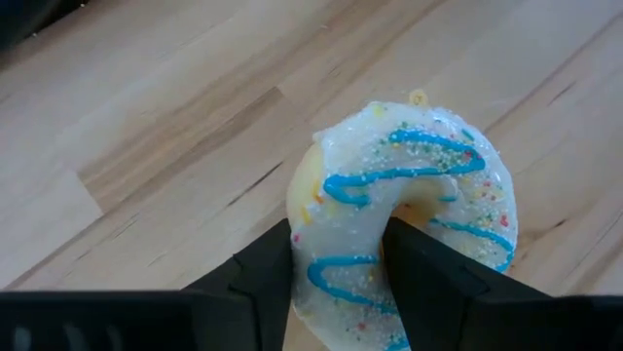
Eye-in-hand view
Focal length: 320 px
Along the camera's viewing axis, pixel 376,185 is 0.087 m out.
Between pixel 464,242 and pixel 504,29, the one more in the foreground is pixel 464,242.
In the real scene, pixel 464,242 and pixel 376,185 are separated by 0.034 m, point to point.
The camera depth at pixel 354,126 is 0.094 m.
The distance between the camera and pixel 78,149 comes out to 0.132 m.
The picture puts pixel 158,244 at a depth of 0.123 m.
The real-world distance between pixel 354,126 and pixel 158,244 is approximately 0.089 m.
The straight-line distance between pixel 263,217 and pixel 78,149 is 0.084 m.
